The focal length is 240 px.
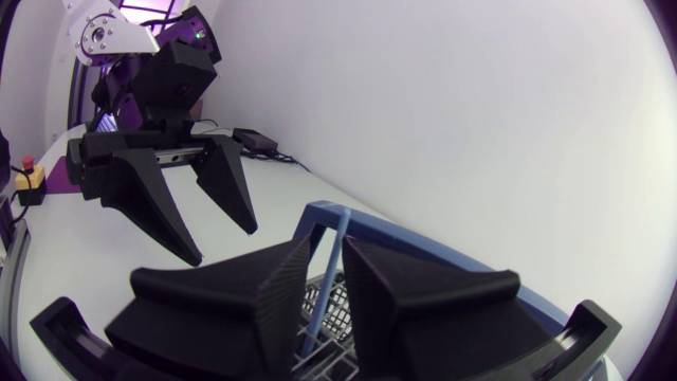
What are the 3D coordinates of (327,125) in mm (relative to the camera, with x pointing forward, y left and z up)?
(886, 5, 198)

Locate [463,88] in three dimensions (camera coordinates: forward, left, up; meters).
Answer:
(0.553, -0.371, 0.247)

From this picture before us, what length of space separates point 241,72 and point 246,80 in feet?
0.384

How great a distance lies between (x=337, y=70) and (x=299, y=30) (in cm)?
36.9

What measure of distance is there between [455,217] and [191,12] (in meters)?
0.690

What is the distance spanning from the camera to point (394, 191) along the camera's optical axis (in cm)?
71.4

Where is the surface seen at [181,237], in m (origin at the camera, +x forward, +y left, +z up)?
(0.114, 0.083, -0.033)

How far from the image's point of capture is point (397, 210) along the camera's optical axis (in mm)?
709

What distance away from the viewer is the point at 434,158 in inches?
24.66

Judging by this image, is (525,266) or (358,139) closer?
(525,266)

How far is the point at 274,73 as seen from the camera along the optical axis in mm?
1110

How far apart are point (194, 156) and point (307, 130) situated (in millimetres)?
791

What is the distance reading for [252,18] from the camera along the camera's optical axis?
1.312 metres

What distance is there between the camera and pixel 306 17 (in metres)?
0.954

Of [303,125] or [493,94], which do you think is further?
[303,125]

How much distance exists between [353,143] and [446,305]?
788 mm

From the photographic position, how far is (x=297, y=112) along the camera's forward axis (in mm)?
997

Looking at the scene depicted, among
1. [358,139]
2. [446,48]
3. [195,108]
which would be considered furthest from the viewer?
[195,108]

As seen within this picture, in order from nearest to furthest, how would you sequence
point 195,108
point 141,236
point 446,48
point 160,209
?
point 160,209 < point 141,236 < point 446,48 < point 195,108

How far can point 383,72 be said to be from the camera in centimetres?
71.8

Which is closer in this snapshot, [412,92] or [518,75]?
[518,75]

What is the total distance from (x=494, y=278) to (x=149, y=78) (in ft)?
0.660

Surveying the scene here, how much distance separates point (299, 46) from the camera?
98.1cm
